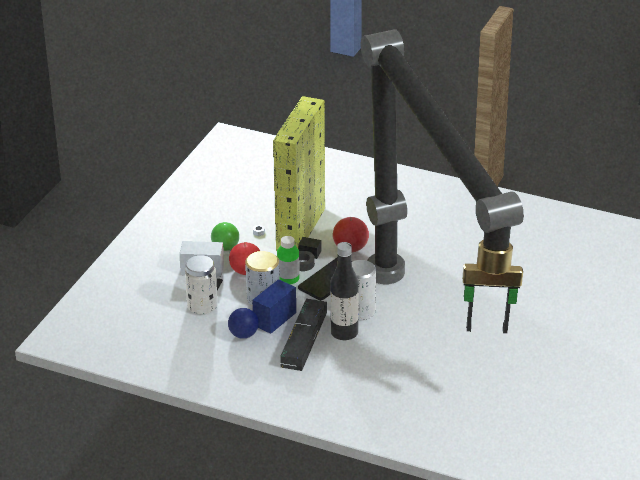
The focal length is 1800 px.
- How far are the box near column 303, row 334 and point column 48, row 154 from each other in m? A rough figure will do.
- 2.2m
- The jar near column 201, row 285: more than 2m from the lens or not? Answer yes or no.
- Yes
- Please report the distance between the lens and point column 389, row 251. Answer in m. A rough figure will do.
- 4.0m
